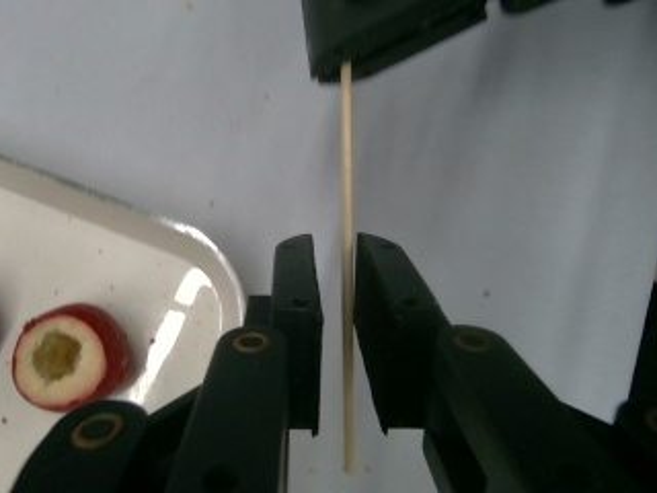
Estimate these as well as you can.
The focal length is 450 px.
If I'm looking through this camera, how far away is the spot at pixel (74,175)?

14.5 cm

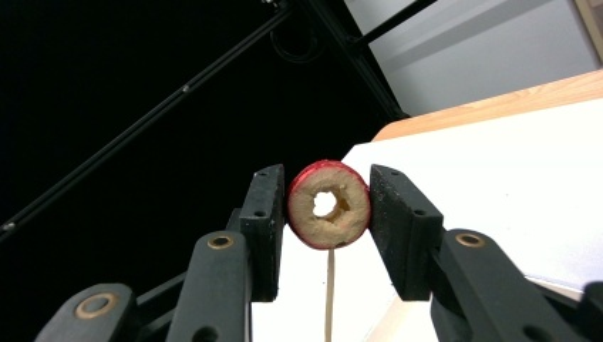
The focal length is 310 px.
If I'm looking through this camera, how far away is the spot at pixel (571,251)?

21.4 cm

